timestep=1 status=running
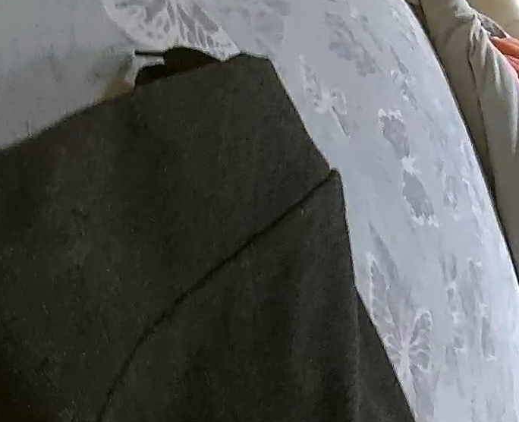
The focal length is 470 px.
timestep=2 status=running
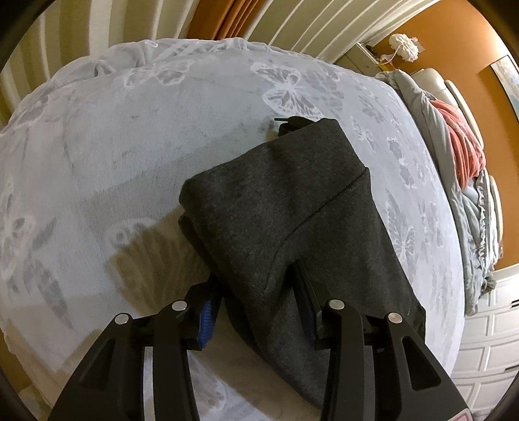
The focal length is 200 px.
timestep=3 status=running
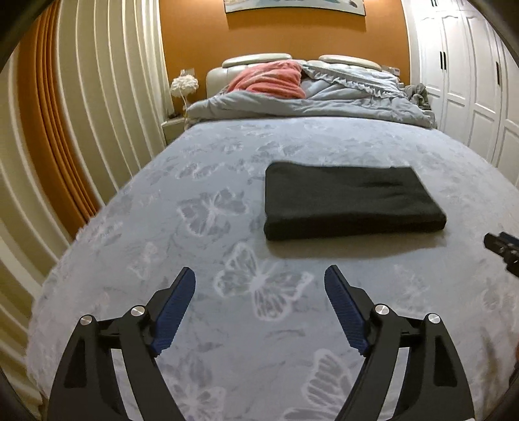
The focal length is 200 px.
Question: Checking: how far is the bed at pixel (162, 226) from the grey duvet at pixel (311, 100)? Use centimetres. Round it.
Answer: 110 centimeters

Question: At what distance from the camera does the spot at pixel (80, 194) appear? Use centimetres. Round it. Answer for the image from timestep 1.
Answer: 12 centimeters

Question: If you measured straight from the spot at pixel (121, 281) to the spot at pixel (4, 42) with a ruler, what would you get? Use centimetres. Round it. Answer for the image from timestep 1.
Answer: 10 centimeters

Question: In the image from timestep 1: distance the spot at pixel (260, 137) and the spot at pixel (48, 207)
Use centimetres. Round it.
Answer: 9 centimeters

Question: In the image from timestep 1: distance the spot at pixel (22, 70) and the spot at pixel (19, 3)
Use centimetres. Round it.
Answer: 3 centimeters

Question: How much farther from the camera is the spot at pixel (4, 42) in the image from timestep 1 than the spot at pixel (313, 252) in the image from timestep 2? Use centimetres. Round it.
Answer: 2 centimeters

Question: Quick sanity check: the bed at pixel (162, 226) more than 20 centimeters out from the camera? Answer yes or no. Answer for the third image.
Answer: Yes

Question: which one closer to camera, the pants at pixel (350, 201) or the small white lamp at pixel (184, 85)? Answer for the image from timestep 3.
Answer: The pants

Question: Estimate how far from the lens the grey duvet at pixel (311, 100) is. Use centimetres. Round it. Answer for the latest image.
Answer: 102 centimeters

